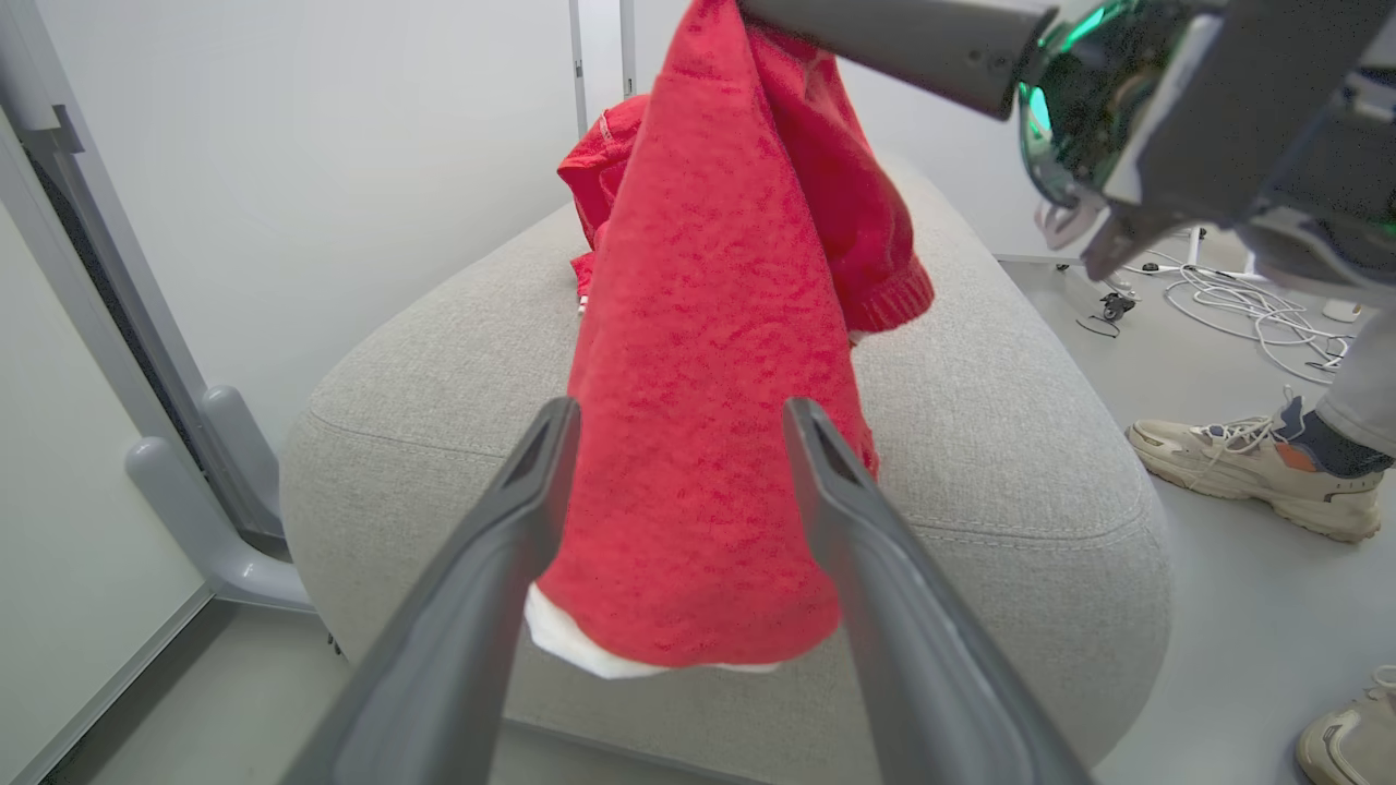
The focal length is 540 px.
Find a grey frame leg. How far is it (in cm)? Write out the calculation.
Position in the image: (207, 511)
Edge pixels: (127, 454), (282, 608)
Size in pixels = √((282 − 127)² + (608 − 454)²) = 218 px
True size ≈ 19.9 cm
Distance from the camera = focal length × true size ÷ size in pixels = 540 × 19.9 ÷ 218 = 49.3 cm
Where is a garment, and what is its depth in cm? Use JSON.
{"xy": [698, 437], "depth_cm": 14.9}
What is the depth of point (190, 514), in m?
0.48
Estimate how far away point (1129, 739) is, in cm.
45.7
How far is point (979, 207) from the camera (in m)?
1.23
